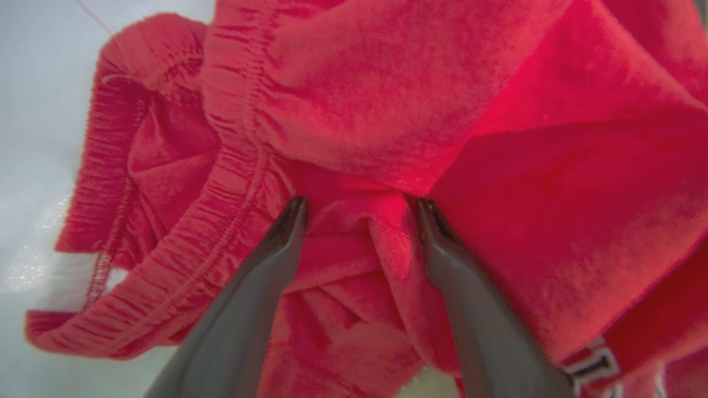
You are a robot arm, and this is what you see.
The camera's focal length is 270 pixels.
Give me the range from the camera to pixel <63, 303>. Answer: Roughly 0.098 metres from the viewpoint.
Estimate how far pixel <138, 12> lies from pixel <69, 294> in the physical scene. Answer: Approximately 0.111 metres.
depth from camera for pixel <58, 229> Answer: The depth is 0.100 metres.
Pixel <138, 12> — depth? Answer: 0.096 metres, roughly.
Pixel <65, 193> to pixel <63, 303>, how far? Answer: Around 0.043 metres, point to point.
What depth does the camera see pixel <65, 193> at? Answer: Pixel <65, 193> sits about 0.100 metres away.
